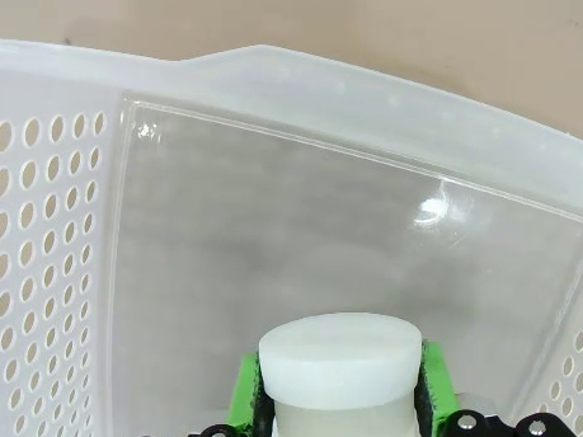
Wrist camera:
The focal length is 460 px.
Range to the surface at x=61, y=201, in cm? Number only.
13.4
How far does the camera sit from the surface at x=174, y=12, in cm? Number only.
14.9
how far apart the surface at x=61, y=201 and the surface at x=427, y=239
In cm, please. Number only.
12.4
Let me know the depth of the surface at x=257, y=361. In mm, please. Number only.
138
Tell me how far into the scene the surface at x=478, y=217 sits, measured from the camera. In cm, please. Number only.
15.5
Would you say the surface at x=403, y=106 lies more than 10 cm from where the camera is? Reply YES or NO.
NO
